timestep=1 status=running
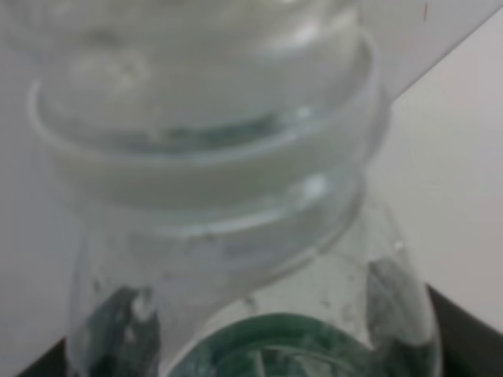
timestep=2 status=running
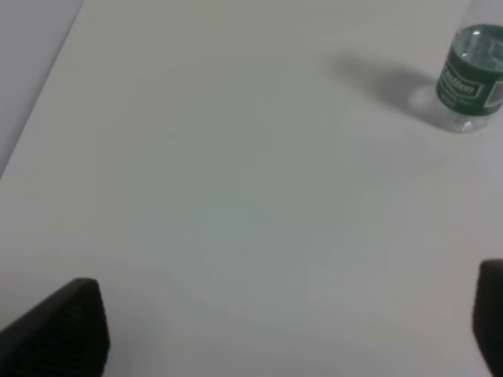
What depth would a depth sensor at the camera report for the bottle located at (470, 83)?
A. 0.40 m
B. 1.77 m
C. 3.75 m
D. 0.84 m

A.

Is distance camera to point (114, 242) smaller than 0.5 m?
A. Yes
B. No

A.

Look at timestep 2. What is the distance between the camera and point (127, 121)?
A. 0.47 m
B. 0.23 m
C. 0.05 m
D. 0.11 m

A.

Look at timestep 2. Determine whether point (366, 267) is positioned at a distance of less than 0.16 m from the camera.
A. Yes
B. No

B.

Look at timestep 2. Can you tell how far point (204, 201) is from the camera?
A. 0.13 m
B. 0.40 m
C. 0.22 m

B.

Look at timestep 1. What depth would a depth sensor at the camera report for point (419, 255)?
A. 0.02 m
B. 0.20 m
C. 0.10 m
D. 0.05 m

B.

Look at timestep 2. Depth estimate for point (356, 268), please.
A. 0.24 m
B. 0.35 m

B.

